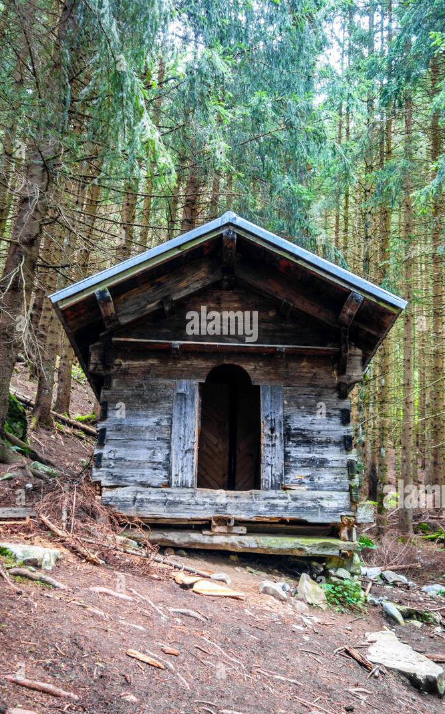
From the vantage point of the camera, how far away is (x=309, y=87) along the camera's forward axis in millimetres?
13054

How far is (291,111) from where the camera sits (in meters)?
12.4

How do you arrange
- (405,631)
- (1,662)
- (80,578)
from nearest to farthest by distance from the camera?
(1,662)
(80,578)
(405,631)

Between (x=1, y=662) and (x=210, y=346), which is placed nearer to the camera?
(x=1, y=662)

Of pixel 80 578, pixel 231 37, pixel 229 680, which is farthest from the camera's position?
pixel 231 37

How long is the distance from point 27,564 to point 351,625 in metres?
3.99

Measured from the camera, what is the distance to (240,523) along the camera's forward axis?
23.8 ft

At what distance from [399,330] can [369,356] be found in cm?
1462

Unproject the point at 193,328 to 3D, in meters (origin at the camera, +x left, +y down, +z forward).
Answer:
(0.47, -0.46, 7.83)

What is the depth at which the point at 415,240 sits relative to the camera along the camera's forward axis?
45.9 feet

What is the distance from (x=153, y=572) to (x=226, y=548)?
1510 millimetres

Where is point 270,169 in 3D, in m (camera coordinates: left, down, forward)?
(-1.24, -4.88, 12.58)

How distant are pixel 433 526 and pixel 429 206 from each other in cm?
1206

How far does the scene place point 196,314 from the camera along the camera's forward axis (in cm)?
794

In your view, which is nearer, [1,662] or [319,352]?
[1,662]

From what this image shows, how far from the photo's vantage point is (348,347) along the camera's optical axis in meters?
7.67

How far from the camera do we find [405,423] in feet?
45.4

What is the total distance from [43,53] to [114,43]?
273 cm

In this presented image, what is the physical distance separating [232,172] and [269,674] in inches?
429

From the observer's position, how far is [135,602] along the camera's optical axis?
4.75 meters

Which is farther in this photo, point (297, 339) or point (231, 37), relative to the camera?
point (231, 37)

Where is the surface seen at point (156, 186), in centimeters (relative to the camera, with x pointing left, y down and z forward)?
(113, -289, 821)

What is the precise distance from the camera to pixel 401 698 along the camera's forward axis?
14.9 ft
